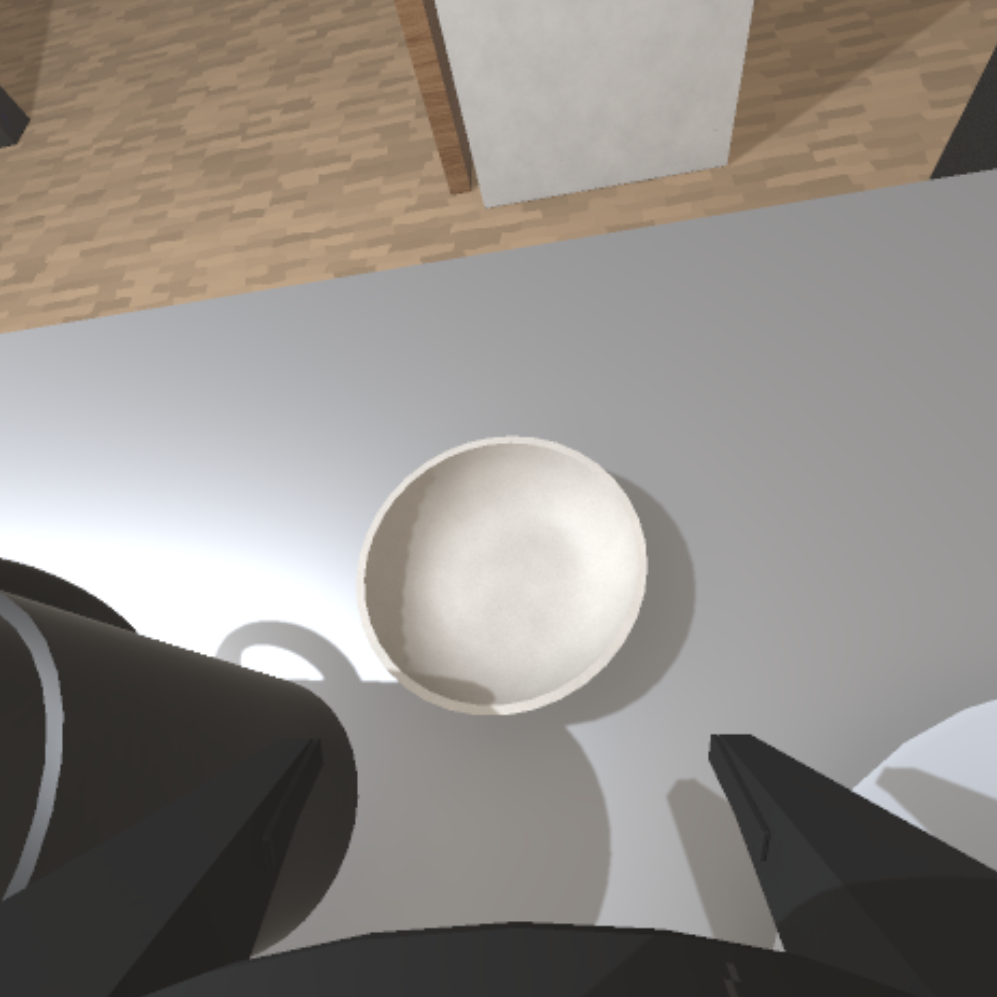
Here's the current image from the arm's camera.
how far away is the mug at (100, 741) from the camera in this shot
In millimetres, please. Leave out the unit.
99
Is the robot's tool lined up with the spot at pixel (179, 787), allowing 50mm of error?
nope
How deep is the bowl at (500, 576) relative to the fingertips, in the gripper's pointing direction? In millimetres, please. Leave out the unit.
109
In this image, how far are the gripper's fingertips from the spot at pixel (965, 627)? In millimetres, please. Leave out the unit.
162
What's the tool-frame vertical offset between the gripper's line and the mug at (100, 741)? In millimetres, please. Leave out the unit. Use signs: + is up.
+2
